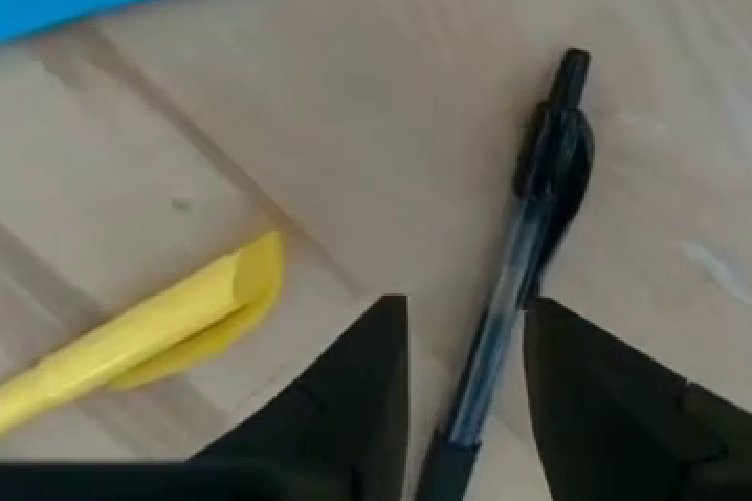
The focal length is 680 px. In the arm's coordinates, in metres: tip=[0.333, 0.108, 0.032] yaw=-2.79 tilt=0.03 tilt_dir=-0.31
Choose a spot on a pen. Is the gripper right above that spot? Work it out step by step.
Pen: at (554, 164)
Spot straight below the gripper: (450, 231)
Offset right in the image ≈ 0.020 m
Offset up in the image ≈ 0.017 m
Image right, in the arm's axes = (cos(yaw), sin(yaw)) = (cos(-2.79), sin(-2.79)) = (-0.939, -0.344)
Image up, in the arm's axes = (-sin(yaw), cos(yaw)) = (0.344, -0.939)
Move = offset right × image right + offset up × image up = 0.020 × (-0.939, -0.344) + 0.017 × (0.344, -0.939) = (-0.013, -0.023) m
New position = tip + move = (0.333, 0.108) + (-0.013, -0.023) = (0.320, 0.085) m
Length of the move = √((-0.013)² + (-0.023)²) = 0.026 m
Lined up (within 0.02 m)? 0.026 ≥ 0.02, so no
